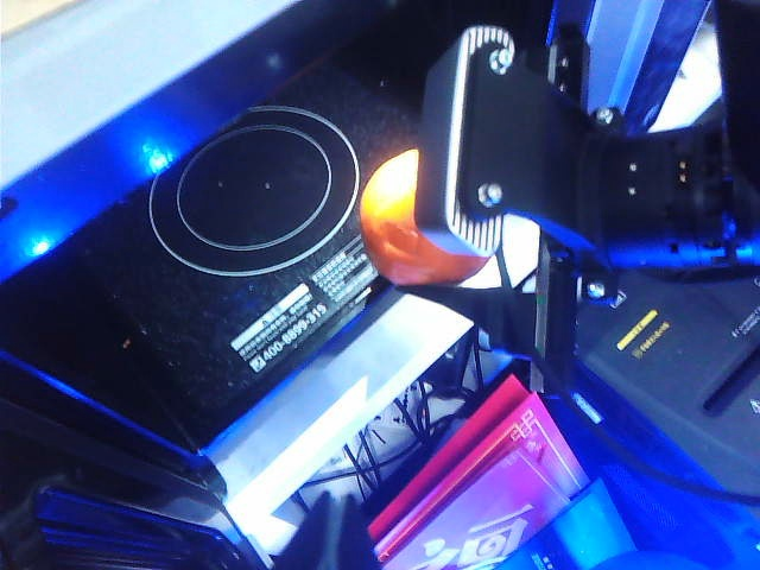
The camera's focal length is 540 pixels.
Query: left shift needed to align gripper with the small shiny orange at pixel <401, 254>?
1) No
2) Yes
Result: 1) No
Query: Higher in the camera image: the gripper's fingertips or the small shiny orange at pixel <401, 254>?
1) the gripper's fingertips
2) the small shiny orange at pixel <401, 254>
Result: 2) the small shiny orange at pixel <401, 254>
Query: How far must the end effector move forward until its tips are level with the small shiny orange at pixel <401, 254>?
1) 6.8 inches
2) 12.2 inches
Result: 1) 6.8 inches
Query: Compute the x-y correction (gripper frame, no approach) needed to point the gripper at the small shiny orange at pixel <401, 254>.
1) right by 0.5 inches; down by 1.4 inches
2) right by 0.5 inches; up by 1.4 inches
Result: 1) right by 0.5 inches; down by 1.4 inches
